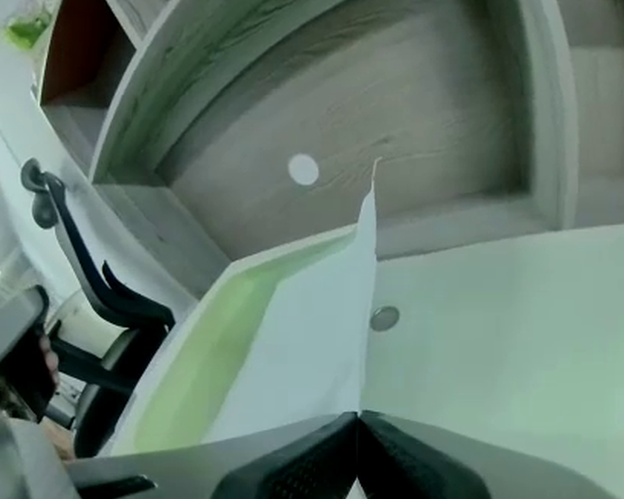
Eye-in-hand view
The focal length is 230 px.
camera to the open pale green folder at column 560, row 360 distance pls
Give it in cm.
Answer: 7.8 centimeters
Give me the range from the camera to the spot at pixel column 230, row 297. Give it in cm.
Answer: 31.1 centimeters
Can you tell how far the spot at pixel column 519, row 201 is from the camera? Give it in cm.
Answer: 21.7 centimeters
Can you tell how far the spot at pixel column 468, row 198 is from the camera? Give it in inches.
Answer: 10.9 inches
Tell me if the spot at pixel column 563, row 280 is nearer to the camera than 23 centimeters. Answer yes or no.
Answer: yes
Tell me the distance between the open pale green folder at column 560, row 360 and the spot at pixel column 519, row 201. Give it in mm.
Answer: 217 millimeters
